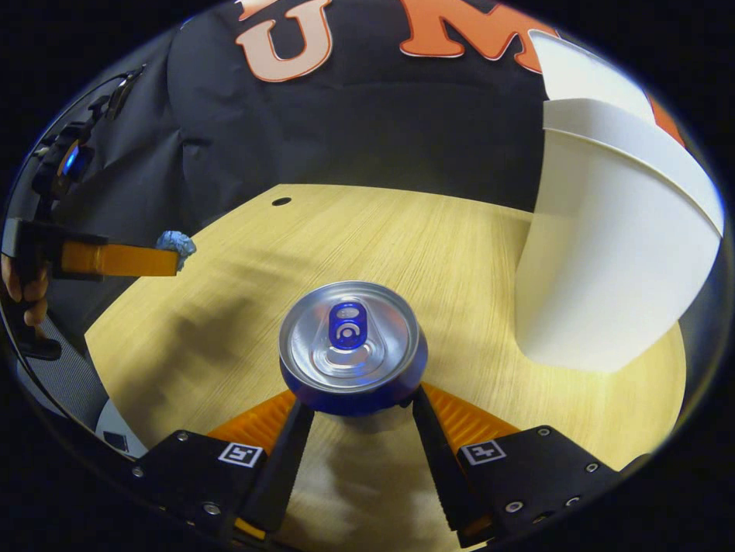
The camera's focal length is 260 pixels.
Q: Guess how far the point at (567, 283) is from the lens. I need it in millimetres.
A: Approx. 131 mm.
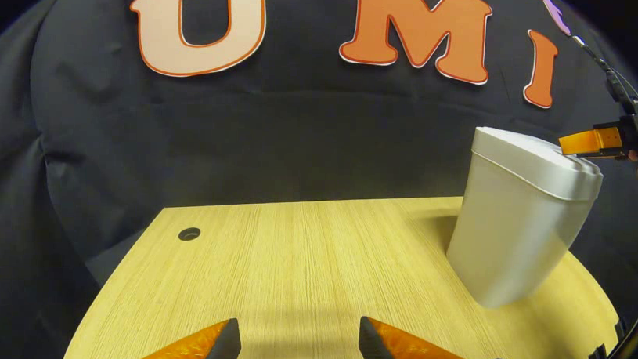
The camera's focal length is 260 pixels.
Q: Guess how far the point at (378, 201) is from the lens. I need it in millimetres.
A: Approx. 532 mm.
